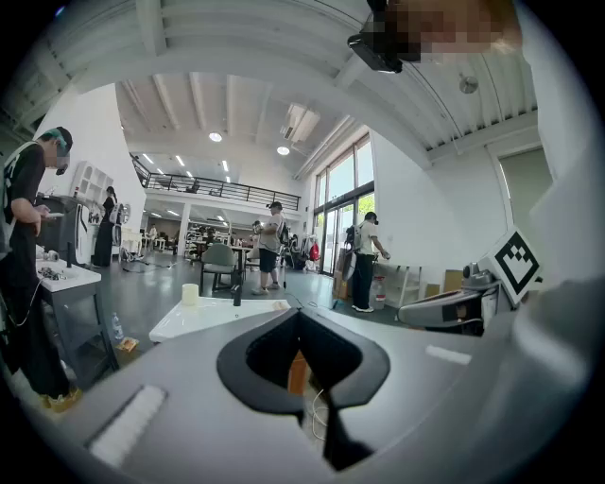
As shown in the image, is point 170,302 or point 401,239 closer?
point 170,302

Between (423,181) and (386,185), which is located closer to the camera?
(423,181)

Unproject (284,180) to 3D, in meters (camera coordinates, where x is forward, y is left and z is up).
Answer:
(7.201, 0.698, 3.086)

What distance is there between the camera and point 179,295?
1589 mm

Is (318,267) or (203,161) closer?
(318,267)

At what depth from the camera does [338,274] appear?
9.056ft

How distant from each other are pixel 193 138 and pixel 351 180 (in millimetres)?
7735

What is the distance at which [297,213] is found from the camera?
7.121 metres

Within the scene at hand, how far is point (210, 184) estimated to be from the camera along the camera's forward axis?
625.3cm

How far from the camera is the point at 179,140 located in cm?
509.6

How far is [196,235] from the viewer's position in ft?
18.213

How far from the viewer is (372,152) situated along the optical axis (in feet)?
10.097

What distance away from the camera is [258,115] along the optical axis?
15.581 ft

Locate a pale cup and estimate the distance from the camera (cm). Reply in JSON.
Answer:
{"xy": [191, 294], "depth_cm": 60.1}

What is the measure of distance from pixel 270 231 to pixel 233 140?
22.335 feet

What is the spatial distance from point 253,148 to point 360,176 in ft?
18.396

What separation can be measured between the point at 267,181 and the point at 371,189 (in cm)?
517.4

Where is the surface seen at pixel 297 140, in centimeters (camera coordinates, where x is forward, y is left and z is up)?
(507.8, -0.2, 394.8)
